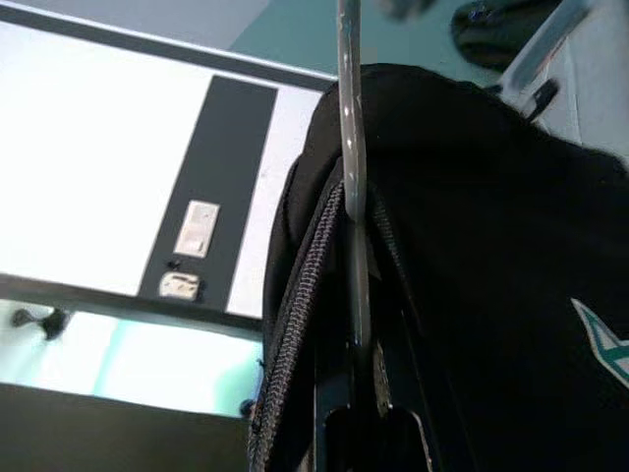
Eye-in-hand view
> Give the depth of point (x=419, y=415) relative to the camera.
6.3 cm.
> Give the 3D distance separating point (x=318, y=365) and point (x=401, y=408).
1.5 cm.
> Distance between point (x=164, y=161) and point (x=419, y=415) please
113.4 cm.
